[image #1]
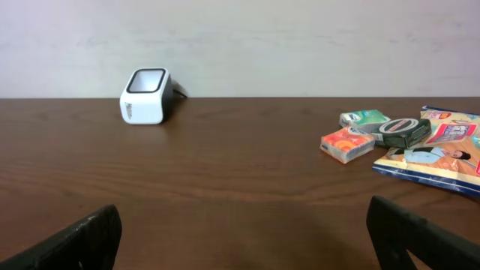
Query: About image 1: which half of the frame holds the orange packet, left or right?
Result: right
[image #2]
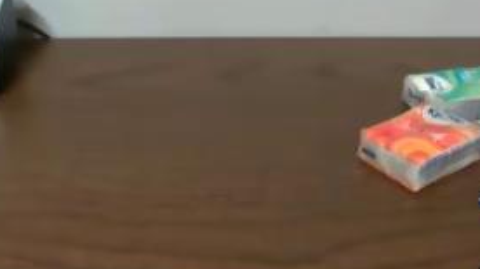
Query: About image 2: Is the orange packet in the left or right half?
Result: right
